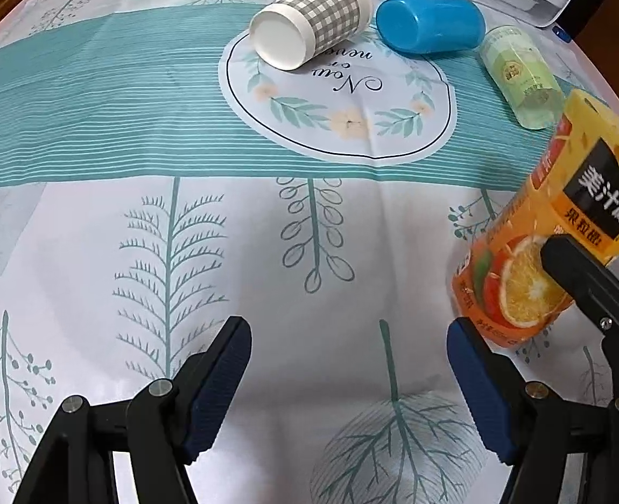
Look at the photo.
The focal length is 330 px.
Prompt: At what distance from the camera does the green cup located at column 522, row 76 appear? I need it in centimetres.
Response: 22.2 cm, roughly.

Prompt: At what distance from the camera does the spot at pixel column 173, row 143 appear? I need it in centimetres.
Response: 19.4 cm, roughly.

Prompt: At what distance from the camera does the blue cup located at column 431, row 25 appear? I need it in centimetres.
Response: 23.0 cm, roughly.

Prompt: At what distance from the camera does the spot at pixel column 311, row 192 appear? I need it in centimetres.
Response: 19.4 cm, roughly.

Prompt: At what distance from the camera does the grey checked cup located at column 312, row 17 appear? I need it in centimetres.
Response: 18.9 cm, roughly.

Prompt: At what distance from the camera does the spot at pixel column 504, row 437 appear? I need it in centimetres.
Response: 6.0 cm, roughly.

